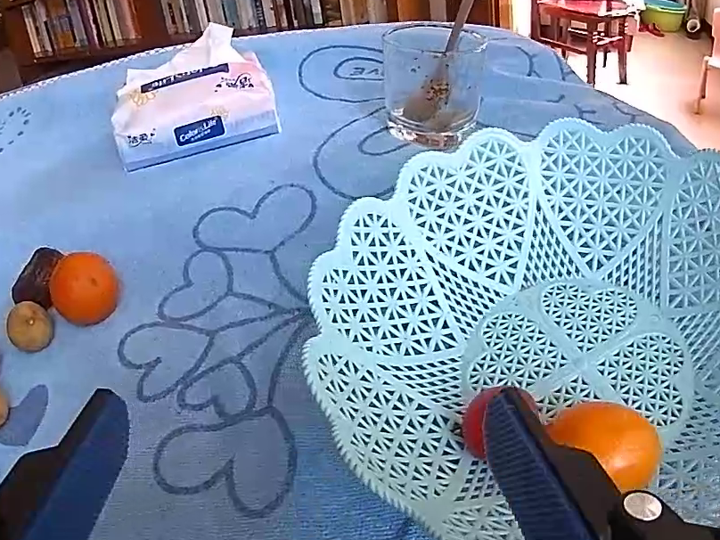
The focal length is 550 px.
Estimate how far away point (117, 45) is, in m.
1.703
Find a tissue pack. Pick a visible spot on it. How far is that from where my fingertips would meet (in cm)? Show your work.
Where the fingertips would meet: pixel (304, 404), depth: about 12.9 cm
Tissue pack: pixel (210, 97), depth: about 40.0 cm
Ahead = object depth - fingertip depth = 40.0 - 12.9 = 27.1 cm
Right of the fingertips: about -6.9 cm
Down from the fingertips: about -15.4 cm
Straight-line distance = sqrt(ahead^2 + right^2 + down^2) = sqrt(27.1^2 + (-6.9)^2 + (-15.4)^2) = 31.9 cm
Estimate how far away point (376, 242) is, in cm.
24.0
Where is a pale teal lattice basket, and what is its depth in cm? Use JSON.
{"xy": [582, 262], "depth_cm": 24.4}
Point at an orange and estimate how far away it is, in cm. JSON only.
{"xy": [611, 431], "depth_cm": 14.8}
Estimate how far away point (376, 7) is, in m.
1.209
